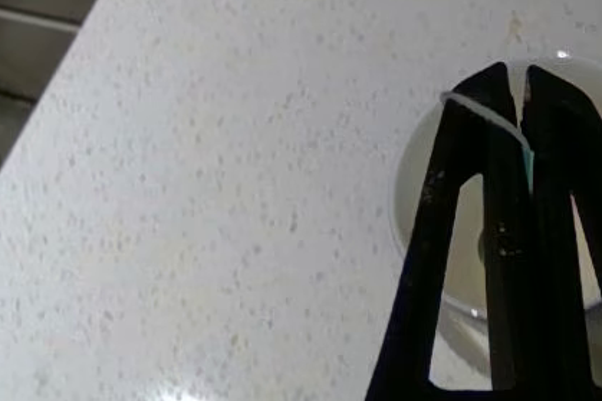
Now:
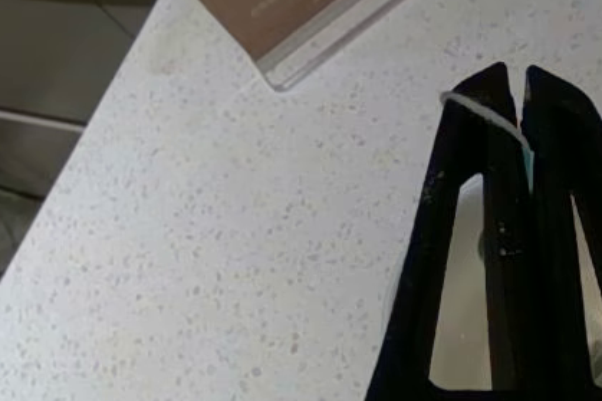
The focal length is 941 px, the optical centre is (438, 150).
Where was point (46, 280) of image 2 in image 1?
[51, 161]
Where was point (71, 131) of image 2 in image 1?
[54, 28]
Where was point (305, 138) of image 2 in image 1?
[305, 32]
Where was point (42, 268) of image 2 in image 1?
[47, 149]
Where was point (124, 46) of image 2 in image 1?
out of view
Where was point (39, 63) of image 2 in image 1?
out of view
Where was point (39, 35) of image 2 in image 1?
out of view
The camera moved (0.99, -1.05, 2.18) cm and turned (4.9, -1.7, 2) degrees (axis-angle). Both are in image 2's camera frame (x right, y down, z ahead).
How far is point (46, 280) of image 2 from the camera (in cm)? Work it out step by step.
Match in image 1: (51, 161)
Lens distortion: small
Without the rotation = (51, 161) rotated by (-4.9, 1.7, -2) degrees = (83, 254)
Parallax in x = 83 − 46 = 37 px
Pixels from centre = 83 − 438 = -355 px
Depth = (focal length × move right − pixels from centre × move ahead) / parallax = (941 × 0.99 − (-355) × 2.18) / 37 = (931.59 − (-773.9)) / 37 = 1705.49 / 37 = 46.1 cm
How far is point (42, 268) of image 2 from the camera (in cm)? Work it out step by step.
Match in image 1: (47, 149)
Lens distortion: small
Without the rotation = (47, 149) rotated by (-4.9, 1.7, -2) degrees = (79, 242)
Parallax in x = 79 − 42 = 37 px
Pixels from centre = 79 − 438 = -359 px
Depth = (focal length × move right − pixels from centre × move ahead) / parallax = (941 × 0.99 − (-359) × 2.18) / 37 = (931.59 − (-782.62)) / 37 = 1714.21 / 37 = 46.3 cm
